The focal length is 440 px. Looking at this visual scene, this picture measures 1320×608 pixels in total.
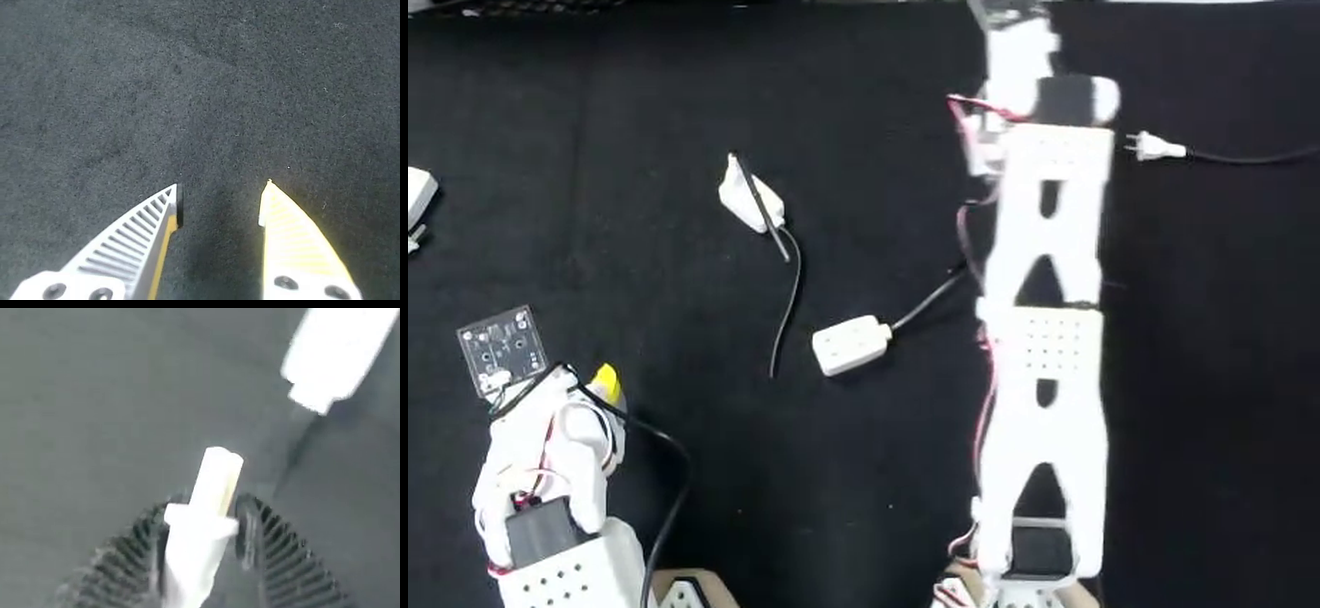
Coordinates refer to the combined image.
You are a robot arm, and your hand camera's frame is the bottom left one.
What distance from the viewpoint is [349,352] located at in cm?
16.3

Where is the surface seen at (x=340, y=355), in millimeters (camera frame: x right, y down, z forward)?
(54, -39, 164)

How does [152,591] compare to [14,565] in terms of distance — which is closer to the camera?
[152,591]

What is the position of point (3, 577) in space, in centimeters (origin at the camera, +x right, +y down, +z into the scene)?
(-8.1, 4.9, 19.0)

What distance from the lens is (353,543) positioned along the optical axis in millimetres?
187

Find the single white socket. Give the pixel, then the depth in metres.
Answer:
(346,326), 0.162 metres

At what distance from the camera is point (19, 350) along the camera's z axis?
18.0 centimetres

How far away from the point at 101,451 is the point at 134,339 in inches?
1.87

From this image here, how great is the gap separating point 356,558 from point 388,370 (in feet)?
0.269

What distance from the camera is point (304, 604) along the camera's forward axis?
0.088 m

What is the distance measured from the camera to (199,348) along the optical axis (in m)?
0.179

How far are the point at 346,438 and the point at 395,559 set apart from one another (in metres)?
0.058

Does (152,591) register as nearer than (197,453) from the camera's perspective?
Yes

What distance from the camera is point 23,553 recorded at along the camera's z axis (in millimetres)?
189

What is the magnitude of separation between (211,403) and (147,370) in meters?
0.029

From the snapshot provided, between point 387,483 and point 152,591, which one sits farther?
point 387,483

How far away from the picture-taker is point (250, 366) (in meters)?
0.180

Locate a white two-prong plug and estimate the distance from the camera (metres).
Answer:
(194,550), 0.112 metres

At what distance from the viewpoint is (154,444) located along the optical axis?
7.23 inches
